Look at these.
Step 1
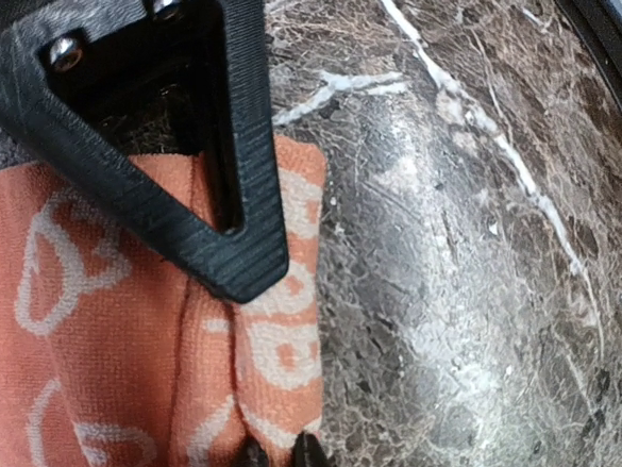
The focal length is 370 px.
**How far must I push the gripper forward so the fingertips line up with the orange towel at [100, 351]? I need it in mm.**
9 mm

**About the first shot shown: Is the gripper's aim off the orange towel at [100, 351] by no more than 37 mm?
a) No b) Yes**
a

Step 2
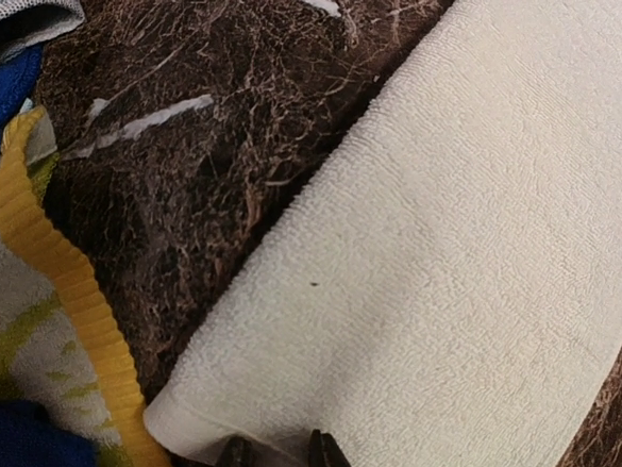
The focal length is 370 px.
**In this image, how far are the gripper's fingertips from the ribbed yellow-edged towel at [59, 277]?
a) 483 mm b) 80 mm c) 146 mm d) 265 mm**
b

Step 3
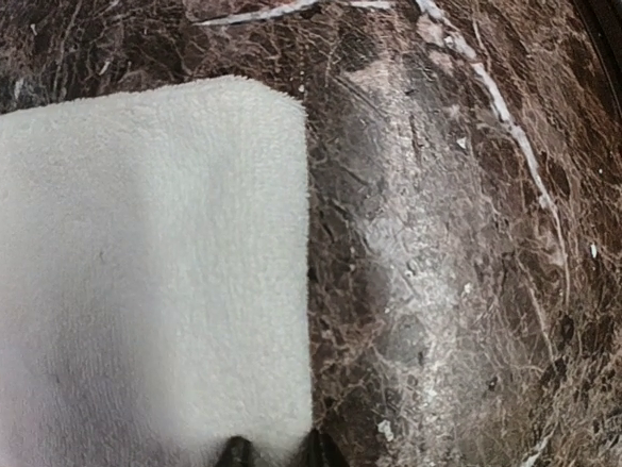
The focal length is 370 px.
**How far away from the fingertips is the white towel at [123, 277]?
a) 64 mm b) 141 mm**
a

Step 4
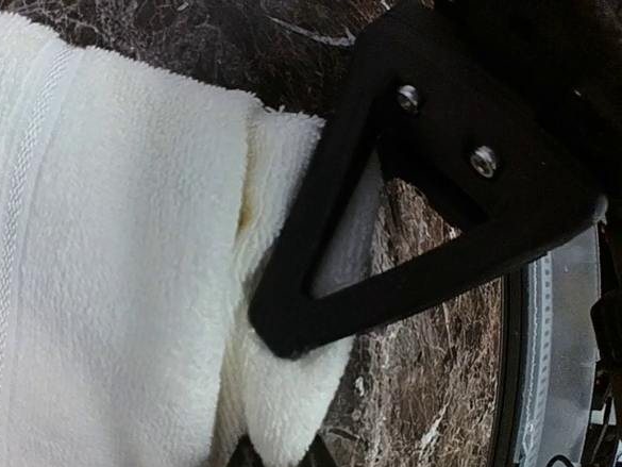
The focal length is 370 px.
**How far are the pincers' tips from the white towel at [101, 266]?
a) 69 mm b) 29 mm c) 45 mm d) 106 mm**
a

